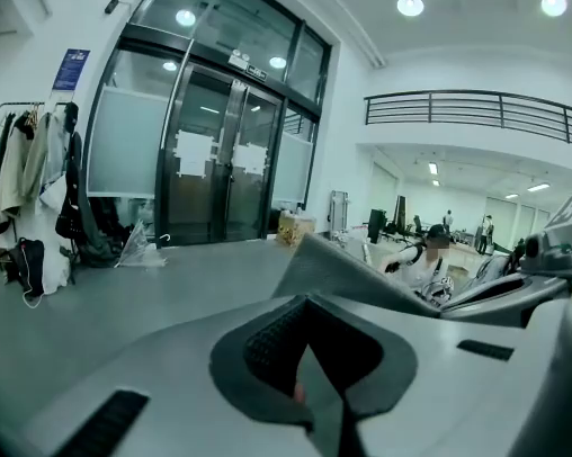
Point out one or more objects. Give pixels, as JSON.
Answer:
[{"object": "sheet", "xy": [339, 270]}, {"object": "coat rack", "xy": [35, 196]}]

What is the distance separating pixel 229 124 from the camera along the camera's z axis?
2.100 m

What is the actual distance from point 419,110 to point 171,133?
438.3 cm

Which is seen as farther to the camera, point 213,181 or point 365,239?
point 365,239

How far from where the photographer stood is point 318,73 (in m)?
2.731

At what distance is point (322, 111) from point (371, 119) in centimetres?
133.5

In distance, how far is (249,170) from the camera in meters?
2.511

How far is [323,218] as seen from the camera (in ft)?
11.424

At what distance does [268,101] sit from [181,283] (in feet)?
8.976

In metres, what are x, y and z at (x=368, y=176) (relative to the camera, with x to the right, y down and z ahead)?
(2.285, -1.443, 4.234)

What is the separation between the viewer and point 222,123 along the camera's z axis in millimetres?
2036

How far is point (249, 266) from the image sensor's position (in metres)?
2.038

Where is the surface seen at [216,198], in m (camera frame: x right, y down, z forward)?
(-0.991, -0.413, 2.344)

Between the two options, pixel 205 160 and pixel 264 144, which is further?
pixel 264 144

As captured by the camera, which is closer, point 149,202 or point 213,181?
point 149,202

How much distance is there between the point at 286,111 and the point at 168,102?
1.898 m

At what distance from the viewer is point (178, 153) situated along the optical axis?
72.79 inches

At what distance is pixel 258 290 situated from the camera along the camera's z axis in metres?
1.607
